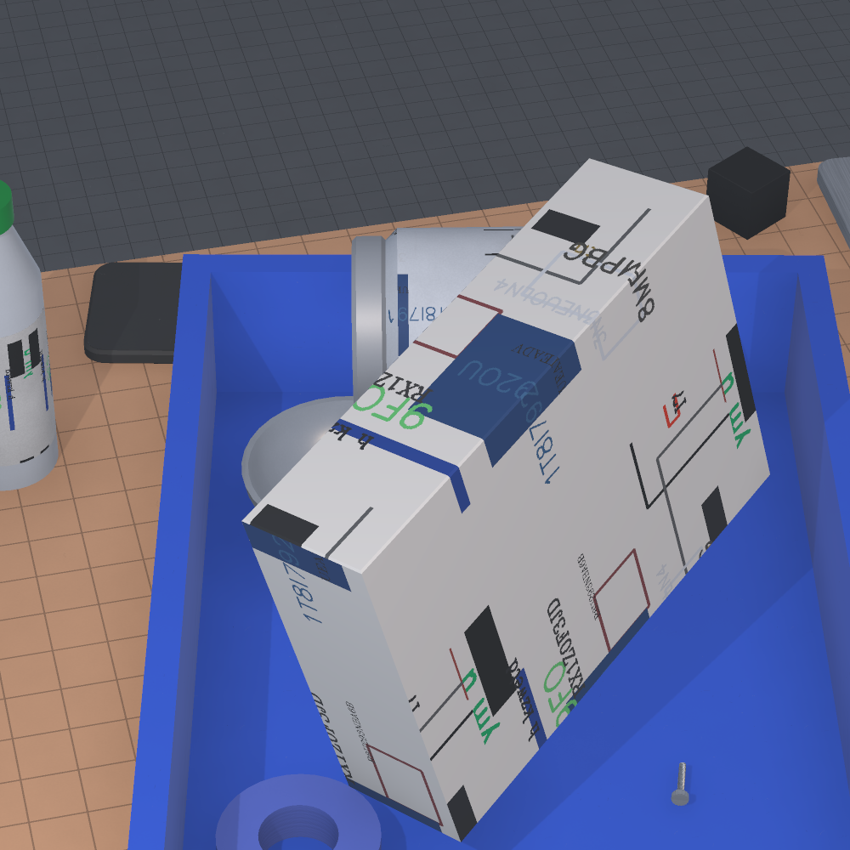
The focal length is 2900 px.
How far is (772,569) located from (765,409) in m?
0.113

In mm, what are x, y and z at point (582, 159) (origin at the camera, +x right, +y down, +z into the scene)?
(160, -270, 2948)

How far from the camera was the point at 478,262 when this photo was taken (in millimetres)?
1256

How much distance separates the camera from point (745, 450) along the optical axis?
121.8cm

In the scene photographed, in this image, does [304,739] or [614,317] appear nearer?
[614,317]

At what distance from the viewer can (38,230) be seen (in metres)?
2.847

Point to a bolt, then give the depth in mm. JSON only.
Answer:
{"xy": [680, 793], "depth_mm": 1186}

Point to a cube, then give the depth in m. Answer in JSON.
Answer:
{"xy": [748, 192], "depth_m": 1.477}

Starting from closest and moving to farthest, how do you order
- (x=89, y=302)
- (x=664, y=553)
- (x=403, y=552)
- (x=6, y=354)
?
(x=403, y=552) → (x=664, y=553) → (x=6, y=354) → (x=89, y=302)

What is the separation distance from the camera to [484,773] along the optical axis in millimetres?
1136

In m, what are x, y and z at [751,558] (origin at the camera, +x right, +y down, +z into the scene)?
(0.147, 0.060, 1.305)

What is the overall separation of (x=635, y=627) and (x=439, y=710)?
0.127m

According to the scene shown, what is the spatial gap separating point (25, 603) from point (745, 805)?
331 mm

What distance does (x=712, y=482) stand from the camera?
1204 mm

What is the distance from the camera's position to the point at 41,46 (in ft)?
10.175

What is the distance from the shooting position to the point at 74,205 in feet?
9.449

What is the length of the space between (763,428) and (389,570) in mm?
377

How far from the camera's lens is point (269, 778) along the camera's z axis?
1200 millimetres

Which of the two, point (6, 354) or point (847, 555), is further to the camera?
point (6, 354)
